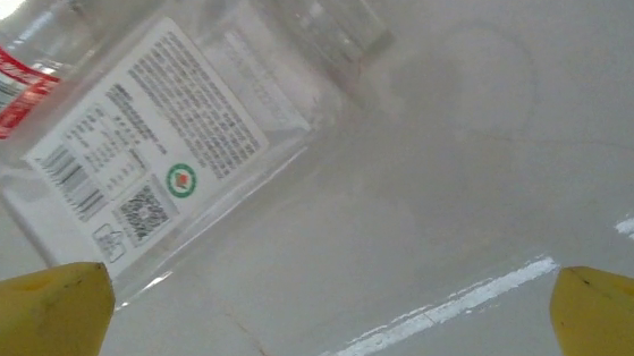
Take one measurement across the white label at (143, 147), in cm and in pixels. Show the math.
Actual size ≈ 6.1 cm
Opposite edges: (95, 88), (197, 214)
Size in pixels = √((197 - 95)² + (214 - 88)²) = 162 px
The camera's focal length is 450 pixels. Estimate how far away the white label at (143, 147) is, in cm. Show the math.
Distance = focal length · actual size / size in pixels = 450 · 6.1 / 162 = 16.9 cm
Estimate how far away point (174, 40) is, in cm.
15.7
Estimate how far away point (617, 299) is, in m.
0.075
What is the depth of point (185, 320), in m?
0.226
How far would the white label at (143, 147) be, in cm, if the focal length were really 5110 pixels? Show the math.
Distance = focal length · actual size / size in pixels = 5110 · 6.1 / 162 = 192.4 cm
